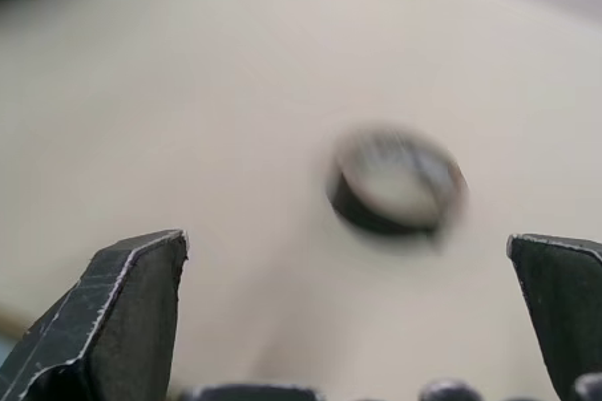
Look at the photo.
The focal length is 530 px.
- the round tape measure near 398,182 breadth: 5.1 centimeters
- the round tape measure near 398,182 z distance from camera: 21.0 centimeters
